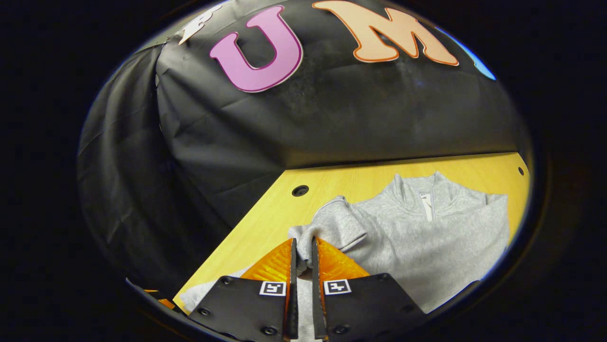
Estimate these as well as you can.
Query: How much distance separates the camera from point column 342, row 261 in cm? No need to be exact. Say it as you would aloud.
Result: Nine centimetres.
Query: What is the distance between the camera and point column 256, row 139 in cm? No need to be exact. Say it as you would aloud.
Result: Forty-six centimetres.
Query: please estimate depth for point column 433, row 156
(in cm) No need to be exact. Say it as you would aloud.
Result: Thirty-eight centimetres.
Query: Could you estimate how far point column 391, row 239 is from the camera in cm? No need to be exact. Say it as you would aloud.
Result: Twenty-one centimetres.
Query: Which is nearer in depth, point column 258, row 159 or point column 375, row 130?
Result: Point column 375, row 130.
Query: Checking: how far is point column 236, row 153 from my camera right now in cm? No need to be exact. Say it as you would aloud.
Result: Forty-nine centimetres.
